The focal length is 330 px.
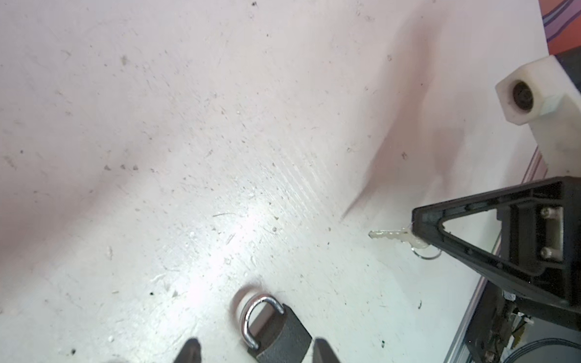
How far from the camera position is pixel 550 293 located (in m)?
0.193

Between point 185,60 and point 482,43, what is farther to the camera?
point 482,43

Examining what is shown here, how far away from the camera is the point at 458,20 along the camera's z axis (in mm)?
308

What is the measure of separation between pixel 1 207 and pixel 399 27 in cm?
26.2

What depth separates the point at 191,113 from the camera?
0.153 meters

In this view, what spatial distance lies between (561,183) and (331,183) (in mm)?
124

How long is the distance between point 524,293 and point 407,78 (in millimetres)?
154

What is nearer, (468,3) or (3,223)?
(3,223)

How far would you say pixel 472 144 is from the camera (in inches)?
13.39

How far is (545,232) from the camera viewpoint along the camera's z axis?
0.206 metres

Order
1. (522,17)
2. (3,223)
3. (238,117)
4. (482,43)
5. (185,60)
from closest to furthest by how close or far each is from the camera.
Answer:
(3,223) < (185,60) < (238,117) < (482,43) < (522,17)

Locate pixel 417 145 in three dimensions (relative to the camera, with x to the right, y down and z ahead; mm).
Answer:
(101, -28, 279)

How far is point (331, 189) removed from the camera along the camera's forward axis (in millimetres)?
219

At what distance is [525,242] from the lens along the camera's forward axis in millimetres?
210

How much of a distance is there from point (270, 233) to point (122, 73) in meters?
0.109

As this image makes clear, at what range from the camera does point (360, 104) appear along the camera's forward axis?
23.2 cm

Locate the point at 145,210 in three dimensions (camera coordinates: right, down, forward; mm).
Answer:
(-66, 12, 142)

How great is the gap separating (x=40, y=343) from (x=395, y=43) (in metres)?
0.269

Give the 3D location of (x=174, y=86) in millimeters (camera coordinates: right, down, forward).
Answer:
(-55, -42, 147)

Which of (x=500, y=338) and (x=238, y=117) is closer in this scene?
(x=238, y=117)

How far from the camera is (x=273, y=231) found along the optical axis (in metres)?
0.190

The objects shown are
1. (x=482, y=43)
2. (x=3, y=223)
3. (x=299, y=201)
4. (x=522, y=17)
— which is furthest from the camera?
(x=522, y=17)

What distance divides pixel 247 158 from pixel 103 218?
0.249 ft
